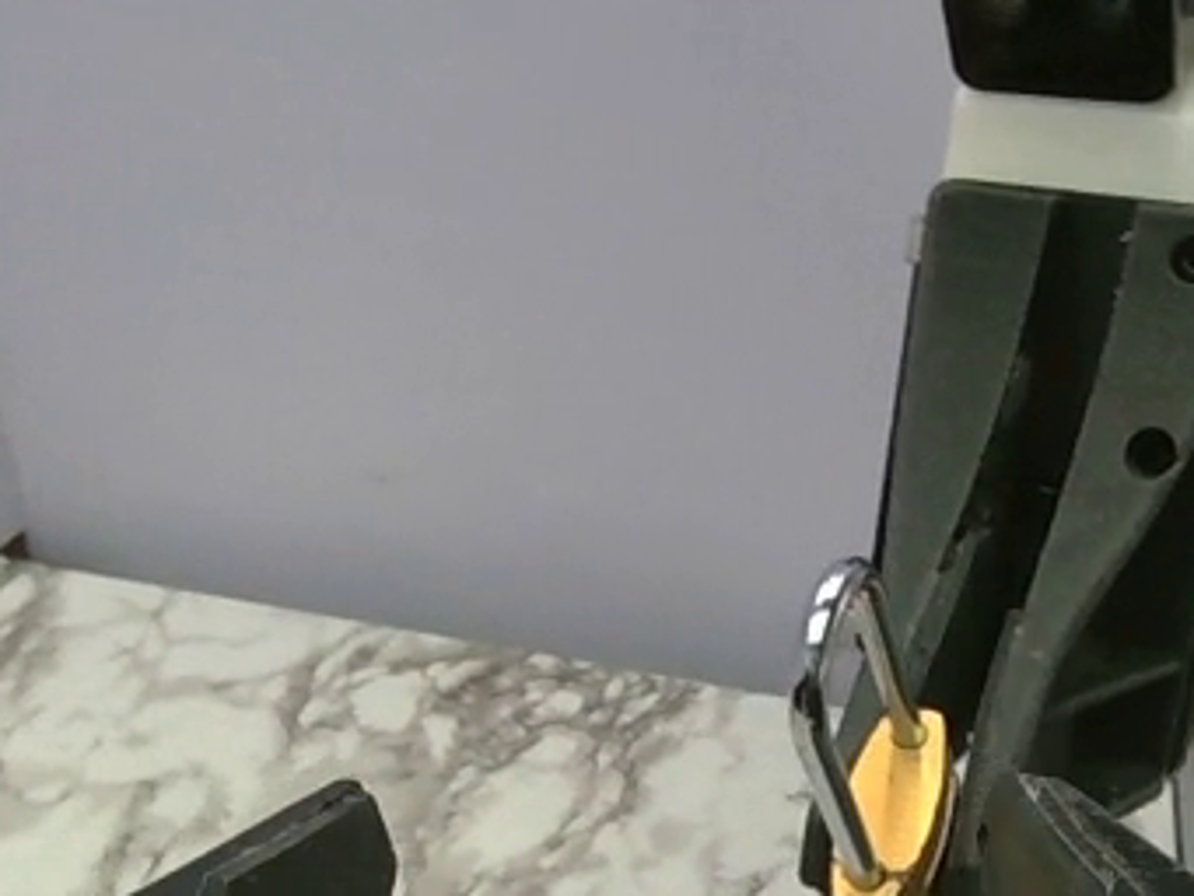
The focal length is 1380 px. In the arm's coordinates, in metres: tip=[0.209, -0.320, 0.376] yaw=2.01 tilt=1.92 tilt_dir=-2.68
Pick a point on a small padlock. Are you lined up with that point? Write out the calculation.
Small padlock: at (884, 810)
Going straight down, the gripper lands: below the picture
Offset right in the picture: about 0.027 m
Offset up in the picture: about 0.026 m
Picture right, in the arm's axes = (cos(yaw), sin(yaw)) = (cos(2.01), sin(2.01)) = (-0.425, 0.905)
Picture up, in the arm's axes = (-sin(yaw), cos(yaw)) = (-0.905, -0.425)
Move = offset right * picture right + offset up * picture up = 0.027 * (-0.425, 0.905) + 0.026 * (-0.905, -0.425) = (-0.035, 0.013) m
Target = tip + move = (0.209, -0.320) + (-0.035, 0.013) = (0.174, -0.307) m
Distance to move = sqrt((-0.035)^2 + 0.013^2) = 0.037 m
Lined up (within 0.02 m)? 0.037 >= 0.02, so no
